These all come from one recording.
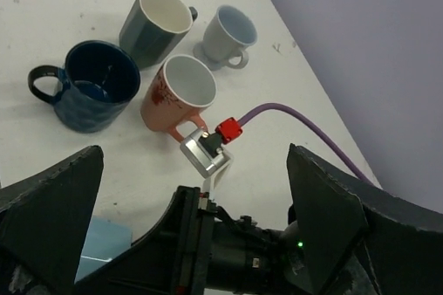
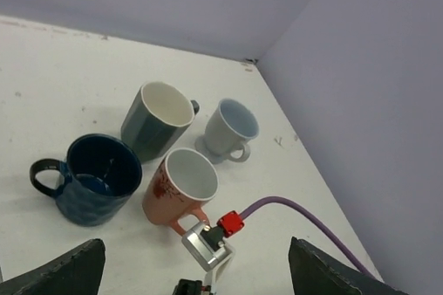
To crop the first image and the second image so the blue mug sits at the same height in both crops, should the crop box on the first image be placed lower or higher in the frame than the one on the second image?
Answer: higher
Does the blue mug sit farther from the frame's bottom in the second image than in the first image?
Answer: no
